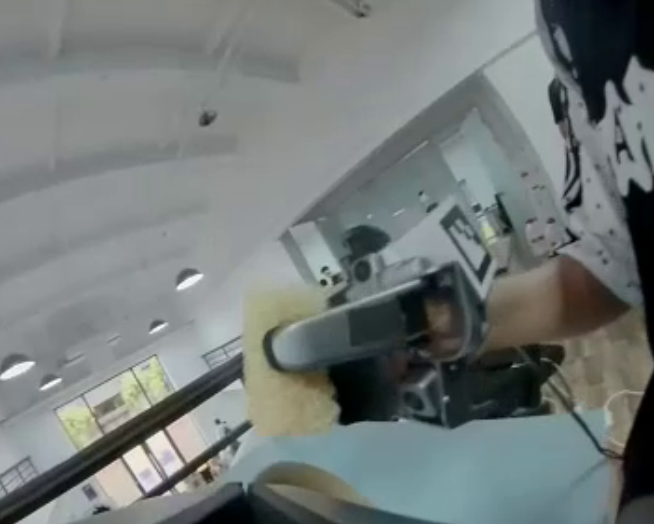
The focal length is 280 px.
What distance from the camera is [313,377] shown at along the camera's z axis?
0.563ft

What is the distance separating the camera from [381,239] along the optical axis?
973mm

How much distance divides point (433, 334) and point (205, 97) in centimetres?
392.8

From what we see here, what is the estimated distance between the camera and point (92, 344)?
15.729 feet

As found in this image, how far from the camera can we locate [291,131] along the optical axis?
4.183 m

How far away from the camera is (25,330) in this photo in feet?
10.768

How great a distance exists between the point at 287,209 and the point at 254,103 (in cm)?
166.4

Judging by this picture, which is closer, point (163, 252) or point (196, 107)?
point (196, 107)

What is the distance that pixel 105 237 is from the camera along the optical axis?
371.2 centimetres

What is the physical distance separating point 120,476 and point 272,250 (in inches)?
275.47

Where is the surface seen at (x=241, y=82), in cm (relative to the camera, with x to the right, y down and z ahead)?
(-89.9, -225.0, 332.5)

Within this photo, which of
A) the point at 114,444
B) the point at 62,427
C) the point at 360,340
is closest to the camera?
the point at 360,340

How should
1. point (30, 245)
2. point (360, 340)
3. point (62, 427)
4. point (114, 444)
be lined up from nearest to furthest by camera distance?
point (360, 340), point (114, 444), point (30, 245), point (62, 427)

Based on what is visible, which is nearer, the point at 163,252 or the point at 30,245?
the point at 30,245

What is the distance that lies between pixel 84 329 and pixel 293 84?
6398 mm

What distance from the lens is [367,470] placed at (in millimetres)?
447

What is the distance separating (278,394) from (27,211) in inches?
161.23

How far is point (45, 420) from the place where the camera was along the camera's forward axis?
362.6 centimetres

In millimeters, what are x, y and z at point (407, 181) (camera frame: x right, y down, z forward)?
(1439, -1443, 5392)

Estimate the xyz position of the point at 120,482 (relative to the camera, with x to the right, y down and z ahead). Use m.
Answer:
(-5.093, 5.484, 4.429)

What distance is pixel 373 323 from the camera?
0.524 feet

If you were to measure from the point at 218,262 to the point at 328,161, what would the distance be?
325.9 centimetres

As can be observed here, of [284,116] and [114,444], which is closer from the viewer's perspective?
[114,444]
